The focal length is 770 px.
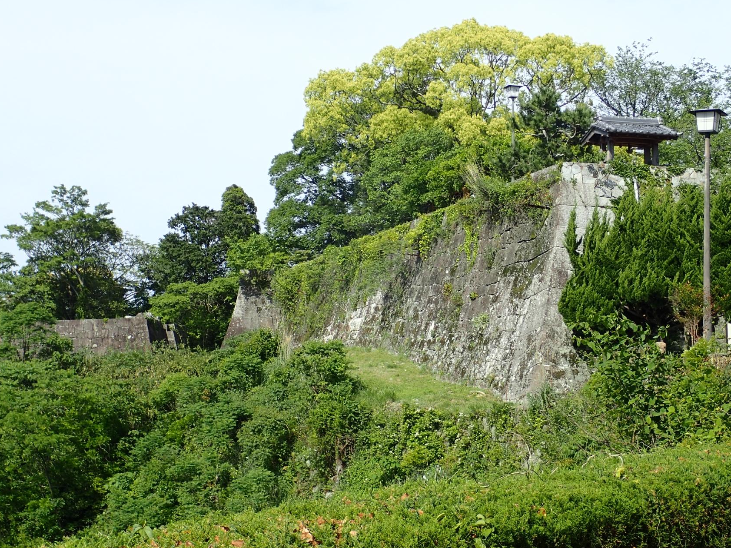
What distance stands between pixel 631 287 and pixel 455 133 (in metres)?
14.0

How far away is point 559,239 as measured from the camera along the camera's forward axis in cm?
1180

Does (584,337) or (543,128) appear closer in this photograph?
(584,337)

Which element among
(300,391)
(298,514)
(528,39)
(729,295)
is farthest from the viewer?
(528,39)

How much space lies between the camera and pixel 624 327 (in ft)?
26.6

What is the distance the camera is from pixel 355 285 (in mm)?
18941

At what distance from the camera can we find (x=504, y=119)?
23.6m

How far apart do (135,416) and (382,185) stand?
32.7 ft

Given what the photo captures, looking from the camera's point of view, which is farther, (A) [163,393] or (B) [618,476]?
(A) [163,393]

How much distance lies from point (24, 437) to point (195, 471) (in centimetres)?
372

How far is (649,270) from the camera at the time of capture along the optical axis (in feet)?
35.7

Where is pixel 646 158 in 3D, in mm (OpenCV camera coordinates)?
(4726, -1940, 13000)

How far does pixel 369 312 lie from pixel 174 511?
7316 millimetres

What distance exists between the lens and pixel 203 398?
610 inches

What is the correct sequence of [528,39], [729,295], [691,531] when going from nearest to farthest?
[691,531] < [729,295] < [528,39]

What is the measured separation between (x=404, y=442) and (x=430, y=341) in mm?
4125

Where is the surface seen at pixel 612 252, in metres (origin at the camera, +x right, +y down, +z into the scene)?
(3.53, -0.30, 11.03)

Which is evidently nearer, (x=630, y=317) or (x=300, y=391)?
(x=630, y=317)

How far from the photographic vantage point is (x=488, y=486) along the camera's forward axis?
4.86 meters

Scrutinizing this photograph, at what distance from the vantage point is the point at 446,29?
26314 millimetres

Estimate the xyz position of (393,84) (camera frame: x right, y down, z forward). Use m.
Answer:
(0.98, -6.51, 26.46)

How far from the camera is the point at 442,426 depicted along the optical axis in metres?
10.7

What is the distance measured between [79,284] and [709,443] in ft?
84.0
